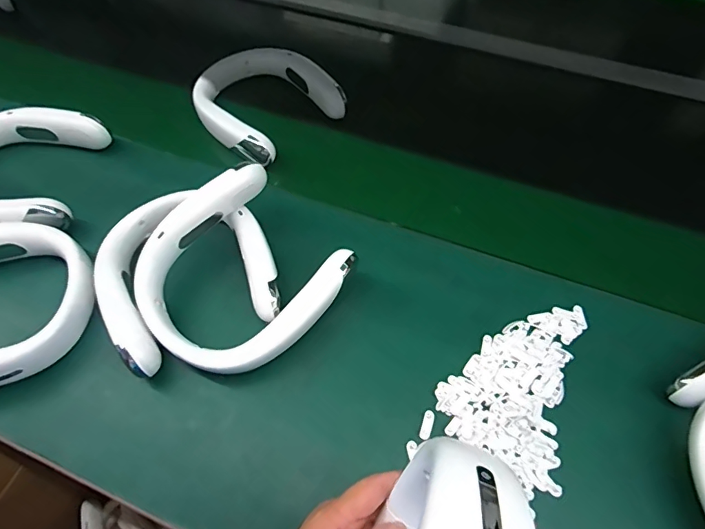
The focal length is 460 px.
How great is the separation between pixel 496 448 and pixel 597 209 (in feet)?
1.182

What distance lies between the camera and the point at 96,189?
0.686 m

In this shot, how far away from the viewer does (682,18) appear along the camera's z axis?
4.087 feet

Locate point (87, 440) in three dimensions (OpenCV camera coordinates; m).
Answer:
(-0.264, 0.176, 0.457)

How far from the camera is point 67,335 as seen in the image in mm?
486

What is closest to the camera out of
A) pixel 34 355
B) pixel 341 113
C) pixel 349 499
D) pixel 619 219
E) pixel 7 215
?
pixel 349 499

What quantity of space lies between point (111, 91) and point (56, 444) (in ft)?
1.859

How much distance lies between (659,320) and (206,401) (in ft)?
1.602

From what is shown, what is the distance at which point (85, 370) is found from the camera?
0.490 meters

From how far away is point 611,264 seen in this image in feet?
1.957

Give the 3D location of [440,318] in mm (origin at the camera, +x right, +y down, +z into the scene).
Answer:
(100, 62, 522)

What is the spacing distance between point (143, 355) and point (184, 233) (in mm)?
132

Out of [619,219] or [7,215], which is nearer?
[7,215]

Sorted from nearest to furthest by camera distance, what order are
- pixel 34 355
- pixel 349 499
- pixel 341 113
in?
1. pixel 349 499
2. pixel 34 355
3. pixel 341 113

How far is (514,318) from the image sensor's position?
51.2 cm

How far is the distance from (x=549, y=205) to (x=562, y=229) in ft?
0.124

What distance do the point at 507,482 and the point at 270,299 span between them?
0.324 meters

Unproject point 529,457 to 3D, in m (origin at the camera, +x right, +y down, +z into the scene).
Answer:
(0.168, 0.183, 0.435)

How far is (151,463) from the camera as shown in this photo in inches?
17.72

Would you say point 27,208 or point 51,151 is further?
point 51,151

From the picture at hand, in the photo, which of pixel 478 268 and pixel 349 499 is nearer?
pixel 349 499

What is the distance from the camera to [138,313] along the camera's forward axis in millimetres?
480

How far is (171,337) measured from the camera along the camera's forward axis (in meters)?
0.466
